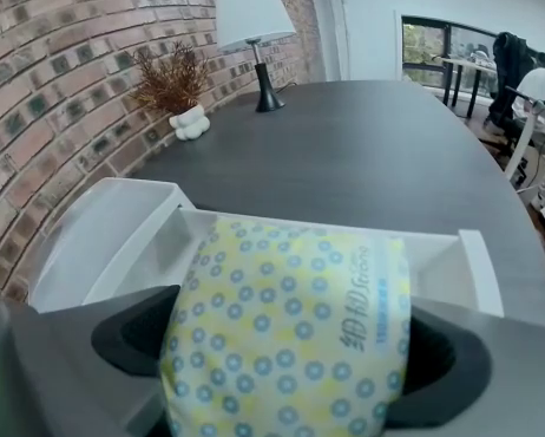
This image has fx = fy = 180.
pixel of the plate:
can't see any plate
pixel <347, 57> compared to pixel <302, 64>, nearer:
pixel <302, 64>
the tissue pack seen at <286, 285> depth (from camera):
68 mm
